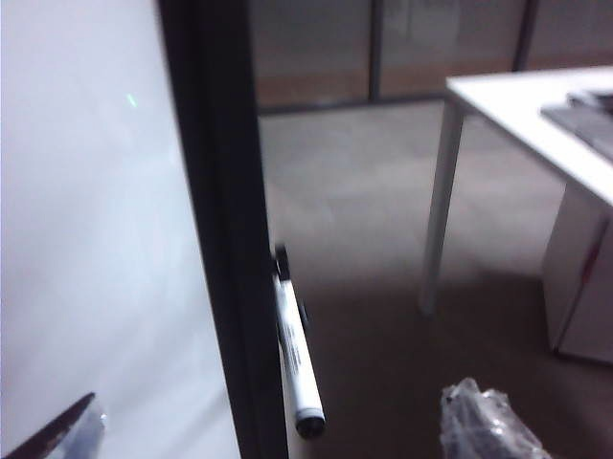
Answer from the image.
Prompt: how much further does the gripper need to advance to be level with the slim white-barrelled marker pen seen at (294, 355)
(Unit: millimetres) No need to be exact. Just the number.
Response: 114

